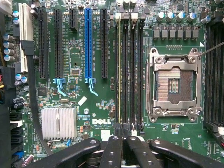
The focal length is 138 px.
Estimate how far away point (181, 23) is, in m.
0.185
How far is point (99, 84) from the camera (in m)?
0.190
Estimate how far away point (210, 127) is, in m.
0.182
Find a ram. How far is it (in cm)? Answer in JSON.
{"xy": [119, 70], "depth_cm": 18.3}
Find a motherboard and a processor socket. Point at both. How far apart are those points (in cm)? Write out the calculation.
Motherboard: pixel (87, 115), depth ≈ 19.2 cm
Processor socket: pixel (174, 85), depth ≈ 18.7 cm
Difference in the image plane ≈ 12.6 cm
Depth difference = 19.2 − 18.7 = 0.5 cm
Total distance = √(difference in the image plane² + depth difference²) = √(12.6² + 0.5²) = 12.6 cm
